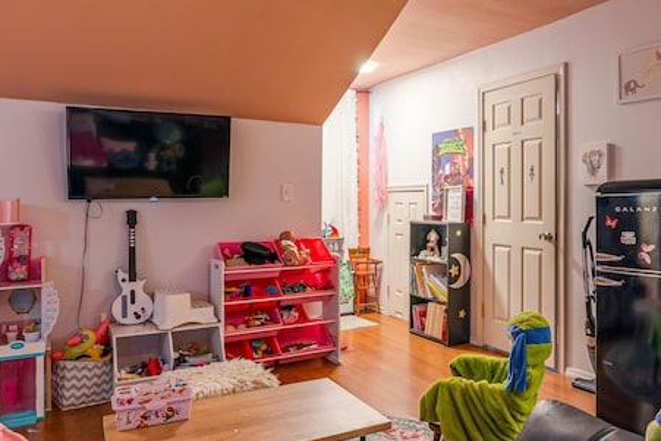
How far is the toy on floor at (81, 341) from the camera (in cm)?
329.5
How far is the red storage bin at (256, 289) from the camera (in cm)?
389.1
